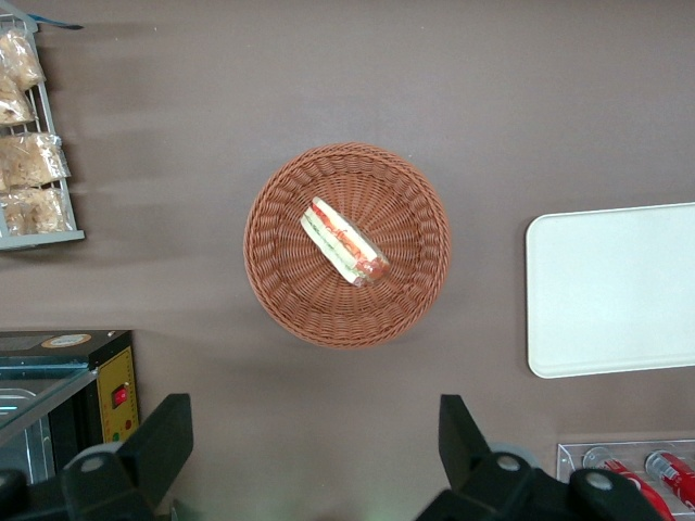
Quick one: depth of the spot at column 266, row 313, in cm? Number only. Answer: 63.0
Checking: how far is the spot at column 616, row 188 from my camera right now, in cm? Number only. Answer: 61.2
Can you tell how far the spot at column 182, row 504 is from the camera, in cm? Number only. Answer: 68.8
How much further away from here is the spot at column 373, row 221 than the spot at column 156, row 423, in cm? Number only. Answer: 48.6
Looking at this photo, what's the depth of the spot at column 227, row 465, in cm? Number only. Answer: 67.1
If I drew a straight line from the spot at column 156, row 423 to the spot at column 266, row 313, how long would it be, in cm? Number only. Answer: 51.4
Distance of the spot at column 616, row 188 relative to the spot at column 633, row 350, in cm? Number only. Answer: 25.1
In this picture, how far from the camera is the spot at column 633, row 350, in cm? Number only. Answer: 64.7
